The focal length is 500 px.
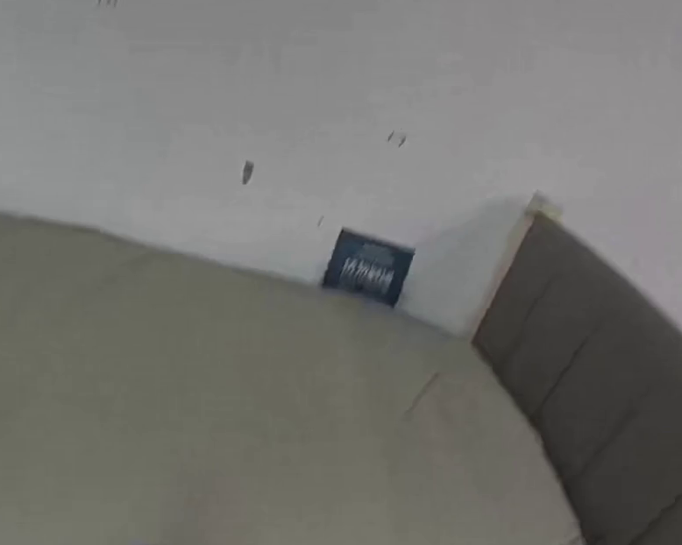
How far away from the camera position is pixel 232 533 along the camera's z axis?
0.433m

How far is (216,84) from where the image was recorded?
91.7cm

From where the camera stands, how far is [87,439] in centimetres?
45.4

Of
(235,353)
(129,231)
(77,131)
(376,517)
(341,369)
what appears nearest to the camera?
(376,517)

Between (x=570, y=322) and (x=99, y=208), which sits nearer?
(x=570, y=322)

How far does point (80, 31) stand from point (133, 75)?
14.2cm

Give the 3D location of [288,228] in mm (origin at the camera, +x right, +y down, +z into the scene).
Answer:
(-107, -93, 1059)

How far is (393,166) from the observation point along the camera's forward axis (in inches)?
41.29

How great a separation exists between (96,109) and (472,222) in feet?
2.717

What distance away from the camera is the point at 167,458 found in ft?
1.583

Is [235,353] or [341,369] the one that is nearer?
[235,353]

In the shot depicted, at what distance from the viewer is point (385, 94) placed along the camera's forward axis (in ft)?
3.241

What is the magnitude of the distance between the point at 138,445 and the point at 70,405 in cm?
9.8

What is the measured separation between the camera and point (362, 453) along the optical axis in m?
0.622

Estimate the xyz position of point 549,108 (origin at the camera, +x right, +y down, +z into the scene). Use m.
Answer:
(0.481, -0.363, 1.053)

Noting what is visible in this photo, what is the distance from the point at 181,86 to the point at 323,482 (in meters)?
0.757

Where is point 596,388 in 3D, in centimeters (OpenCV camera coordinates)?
(39.6, 15.0, 70.1)

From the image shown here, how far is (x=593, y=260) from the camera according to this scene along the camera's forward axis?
0.835 meters

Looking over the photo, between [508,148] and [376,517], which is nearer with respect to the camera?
[376,517]

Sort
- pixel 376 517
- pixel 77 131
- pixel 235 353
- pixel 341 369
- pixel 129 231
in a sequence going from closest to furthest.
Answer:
pixel 376 517 < pixel 235 353 < pixel 341 369 < pixel 77 131 < pixel 129 231

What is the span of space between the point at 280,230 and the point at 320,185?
12.7 cm

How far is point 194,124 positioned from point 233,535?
772 millimetres

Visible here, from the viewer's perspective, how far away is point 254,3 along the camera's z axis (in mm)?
872
